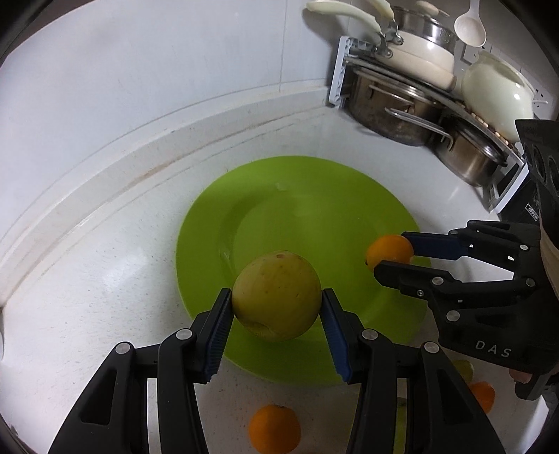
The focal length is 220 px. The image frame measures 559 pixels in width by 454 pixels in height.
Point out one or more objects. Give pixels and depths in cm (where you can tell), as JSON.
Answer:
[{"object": "large yellow-green fruit", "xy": [277, 300], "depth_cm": 9.3}, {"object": "green plate", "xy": [314, 217], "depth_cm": 20.4}, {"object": "small green fruit", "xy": [464, 368]}]

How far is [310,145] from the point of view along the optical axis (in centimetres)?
29.7

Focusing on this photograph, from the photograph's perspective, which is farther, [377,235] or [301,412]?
[377,235]

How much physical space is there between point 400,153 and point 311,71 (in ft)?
0.75

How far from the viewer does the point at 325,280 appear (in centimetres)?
16.5

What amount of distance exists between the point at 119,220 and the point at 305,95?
0.37 m

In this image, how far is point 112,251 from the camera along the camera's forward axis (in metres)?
0.17

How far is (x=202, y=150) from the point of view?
10.77 inches

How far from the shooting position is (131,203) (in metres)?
0.21

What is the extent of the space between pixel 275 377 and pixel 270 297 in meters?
0.06

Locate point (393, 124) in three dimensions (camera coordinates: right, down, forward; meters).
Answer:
(0.205, -0.187, 0.320)

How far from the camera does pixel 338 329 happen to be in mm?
80

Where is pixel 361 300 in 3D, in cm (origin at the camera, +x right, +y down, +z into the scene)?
(6.4, 5.7, 15.4)

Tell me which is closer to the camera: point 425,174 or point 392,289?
point 392,289

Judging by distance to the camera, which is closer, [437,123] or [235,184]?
[235,184]

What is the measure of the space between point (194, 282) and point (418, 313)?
0.565ft

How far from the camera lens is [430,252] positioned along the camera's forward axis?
137mm

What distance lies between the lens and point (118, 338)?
0.12m
